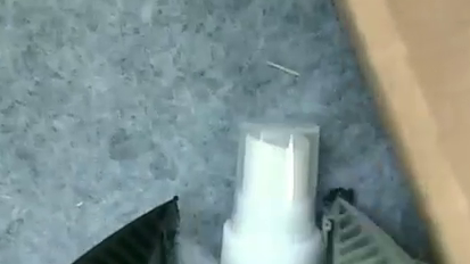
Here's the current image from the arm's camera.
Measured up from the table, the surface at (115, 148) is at 0 cm.
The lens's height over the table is 12 cm.
